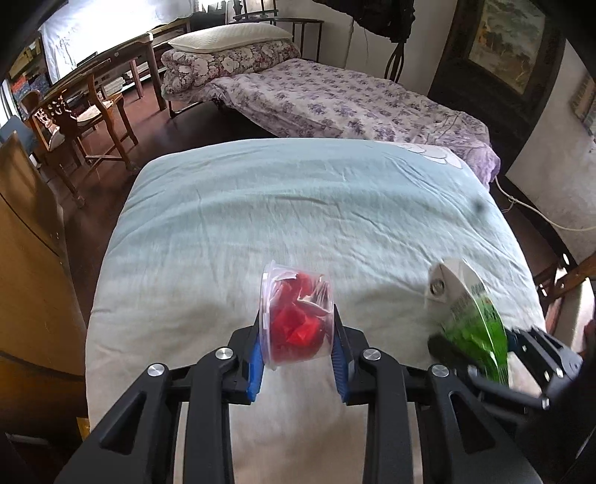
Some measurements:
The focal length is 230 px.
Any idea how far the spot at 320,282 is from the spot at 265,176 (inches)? approximately 5.5 in
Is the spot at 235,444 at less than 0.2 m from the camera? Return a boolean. true
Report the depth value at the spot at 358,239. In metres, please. approximately 0.182 m
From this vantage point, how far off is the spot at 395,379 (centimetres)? approximately 6.3 cm
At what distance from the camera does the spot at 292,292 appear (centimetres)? approximately 9.7 cm
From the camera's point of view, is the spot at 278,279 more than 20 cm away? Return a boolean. false
